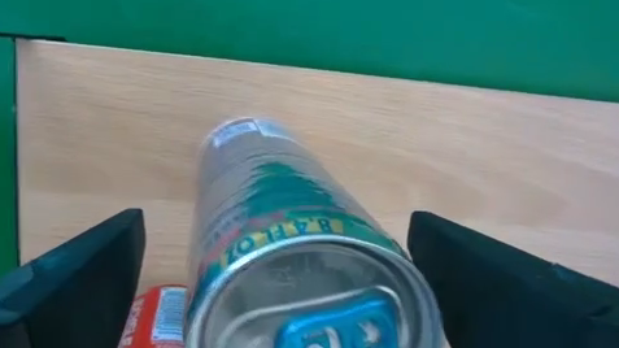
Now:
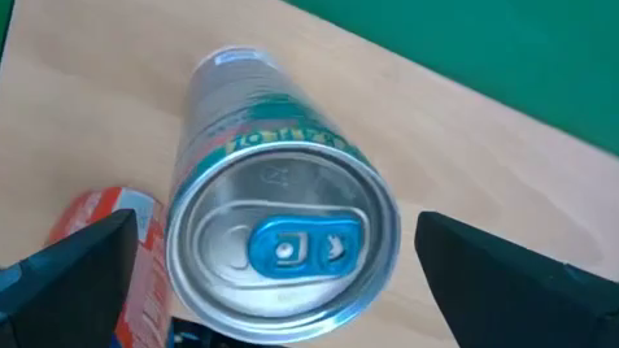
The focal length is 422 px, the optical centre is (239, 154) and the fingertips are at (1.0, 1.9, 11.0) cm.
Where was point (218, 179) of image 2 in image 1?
[222, 297]
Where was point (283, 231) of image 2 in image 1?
[307, 333]
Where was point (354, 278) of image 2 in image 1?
out of view
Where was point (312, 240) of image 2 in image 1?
[341, 334]
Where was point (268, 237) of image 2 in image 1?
[294, 343]
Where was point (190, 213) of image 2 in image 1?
[204, 336]
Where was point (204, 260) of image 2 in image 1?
out of view
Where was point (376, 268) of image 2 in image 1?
[425, 346]
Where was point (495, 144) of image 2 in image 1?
[533, 137]
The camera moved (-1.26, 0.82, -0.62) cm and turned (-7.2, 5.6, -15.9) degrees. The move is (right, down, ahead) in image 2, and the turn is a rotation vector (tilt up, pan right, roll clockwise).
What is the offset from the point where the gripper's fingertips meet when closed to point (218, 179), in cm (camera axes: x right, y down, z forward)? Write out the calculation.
Match in image 1: (222, 297)
Lens distortion: small
Without the rotation = (222, 297) rotated by (7.2, -5.6, 15.9) degrees = (151, 227)
Shift in x = 151 - 218 = -67 px
Pixels from centre = 151 - 239 = -88 px
Depth = (focal length × move right - pixels from centre × move ahead) / shift = (422 × (-1.26) - (-88) × (-0.62)) / (-67) = (-531.72 - 54.56) / (-67) = -586.28 / (-67) = 8.8 cm
Right of the camera = (x - centre x) × depth / focal length = (218 - 239) × 8.8 / 422 = -0.4 cm
Down from the camera = (y - centre y) × depth / focal length = (179 - 154) × 8.8 / 422 = 0.5 cm
From the fingertips = (right, down, depth) - fingertips = (-0.4, 0.5, 8.8) - (1.0, 1.9, 11.0) = (-1.4, -1.4, -2.2) cm
If I closed now, would that point be between the fingertips? no
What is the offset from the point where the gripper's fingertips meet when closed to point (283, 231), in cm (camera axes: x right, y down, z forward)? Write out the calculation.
Match in image 1: (307, 333)
Lens distortion: small
Without the rotation = (307, 333) rotated by (7.2, -5.6, 15.9) degrees = (222, 279)
Shift in x = 222 - 283 = -61 px
Pixels from centre = 222 - 239 = -17 px
Depth = (focal length × move right - pixels from centre × move ahead) / shift = (422 × (-1.26) - (-17) × (-0.62)) / (-61) = (-531.72 - 10.54) / (-61) = -542.26 / (-61) = 8.9 cm
Right of the camera = (x - centre x) × depth / focal length = (283 - 239) × 8.9 / 422 = 0.9 cm
Down from the camera = (y - centre y) × depth / focal length = (231 - 154) × 8.9 / 422 = 1.6 cm
From the fingertips = (right, down, depth) - fingertips = (0.9, 1.6, 8.9) - (1.0, 1.9, 11.0) = (-0.1, -0.3, -2.1) cm
If I closed now, would that point be between the fingertips? yes
